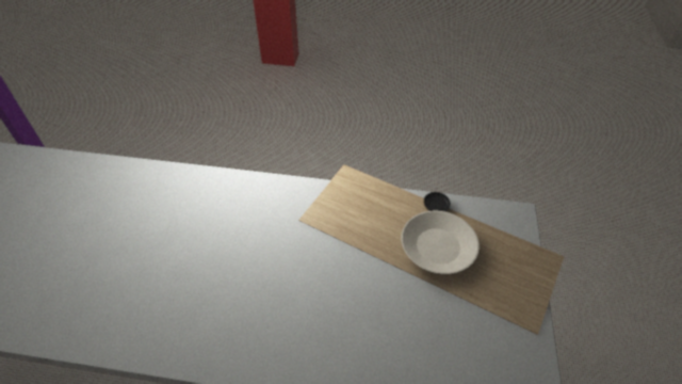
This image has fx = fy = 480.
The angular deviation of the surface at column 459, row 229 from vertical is 60°.
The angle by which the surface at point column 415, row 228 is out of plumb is 60°.
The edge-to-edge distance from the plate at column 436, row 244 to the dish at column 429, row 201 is 0.010 m.
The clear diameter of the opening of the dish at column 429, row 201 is 0.061 m.
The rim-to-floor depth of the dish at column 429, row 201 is 0.010 m.
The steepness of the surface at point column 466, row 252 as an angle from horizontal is 29°.
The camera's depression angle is 48°.
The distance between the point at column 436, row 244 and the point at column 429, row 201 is 0.129 m.
